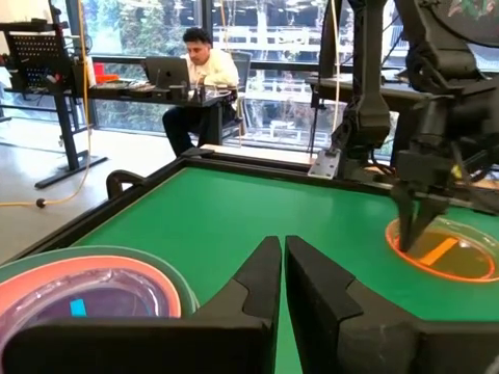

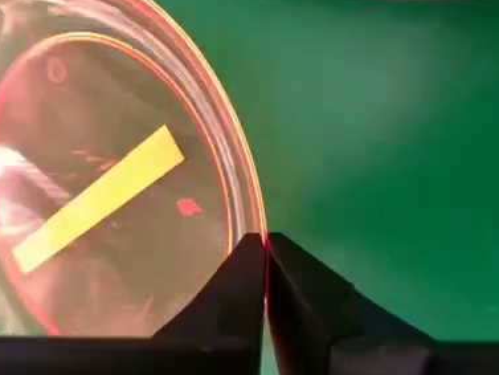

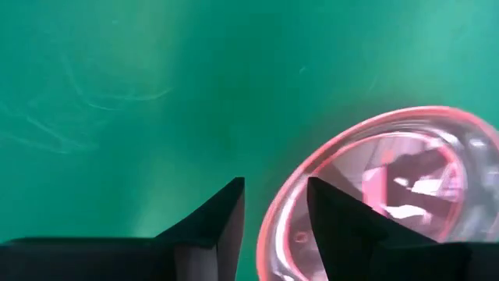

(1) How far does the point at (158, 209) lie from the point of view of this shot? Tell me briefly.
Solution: Depth: 14.7 cm.
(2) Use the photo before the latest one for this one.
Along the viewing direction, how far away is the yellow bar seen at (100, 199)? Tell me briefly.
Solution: About 15.1 cm.
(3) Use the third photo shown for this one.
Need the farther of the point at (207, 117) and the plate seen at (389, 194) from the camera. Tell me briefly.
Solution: That would be the plate seen at (389, 194).
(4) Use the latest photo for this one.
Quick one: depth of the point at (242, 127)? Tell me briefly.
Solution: Roughly 13.9 cm from the viewpoint.
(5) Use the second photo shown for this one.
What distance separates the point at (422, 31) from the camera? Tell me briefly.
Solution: It's about 10.7 cm away.
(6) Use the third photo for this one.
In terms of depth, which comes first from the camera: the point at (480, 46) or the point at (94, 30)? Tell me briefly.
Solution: Closer: the point at (94, 30)
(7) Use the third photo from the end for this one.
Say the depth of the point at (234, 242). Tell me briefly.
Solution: Approximately 50.2 cm.
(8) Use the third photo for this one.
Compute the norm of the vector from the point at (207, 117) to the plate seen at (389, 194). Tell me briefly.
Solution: approx 13.2 cm
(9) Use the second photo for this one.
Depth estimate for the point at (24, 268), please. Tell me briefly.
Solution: It's roughly 17.1 cm from the lens.
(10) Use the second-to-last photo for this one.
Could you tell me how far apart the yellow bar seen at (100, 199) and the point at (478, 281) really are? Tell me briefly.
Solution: Estimated: 12.0 cm.
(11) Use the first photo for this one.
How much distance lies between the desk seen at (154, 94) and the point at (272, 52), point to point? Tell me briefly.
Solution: Just about 151.6 cm.
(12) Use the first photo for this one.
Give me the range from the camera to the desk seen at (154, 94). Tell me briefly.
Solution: Roughly 214.6 cm.
